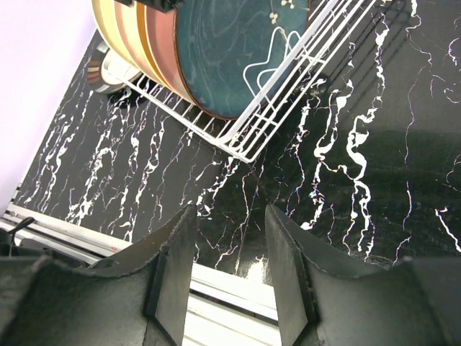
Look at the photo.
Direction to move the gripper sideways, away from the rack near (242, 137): left.
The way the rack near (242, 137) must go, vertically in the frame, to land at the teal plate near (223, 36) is up.
